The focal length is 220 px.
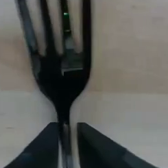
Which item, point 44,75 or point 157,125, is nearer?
point 44,75

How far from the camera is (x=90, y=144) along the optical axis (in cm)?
8.2

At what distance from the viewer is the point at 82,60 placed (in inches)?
3.56

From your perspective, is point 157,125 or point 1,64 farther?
point 157,125

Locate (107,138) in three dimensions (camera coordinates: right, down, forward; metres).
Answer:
(0.009, 0.021, 0.086)

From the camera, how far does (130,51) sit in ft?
0.308

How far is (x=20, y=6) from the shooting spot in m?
0.080

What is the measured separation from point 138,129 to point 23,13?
0.253 ft

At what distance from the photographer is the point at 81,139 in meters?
0.091

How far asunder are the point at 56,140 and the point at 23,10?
50 millimetres

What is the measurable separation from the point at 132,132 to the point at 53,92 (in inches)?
1.86

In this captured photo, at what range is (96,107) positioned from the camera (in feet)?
0.349

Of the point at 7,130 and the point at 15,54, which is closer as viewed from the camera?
the point at 15,54

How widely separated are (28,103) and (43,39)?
0.107 ft

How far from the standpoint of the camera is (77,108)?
10.3cm

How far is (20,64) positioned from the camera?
0.091 metres

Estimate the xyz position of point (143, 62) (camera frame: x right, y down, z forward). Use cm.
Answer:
(2.4, -0.9, 9.7)
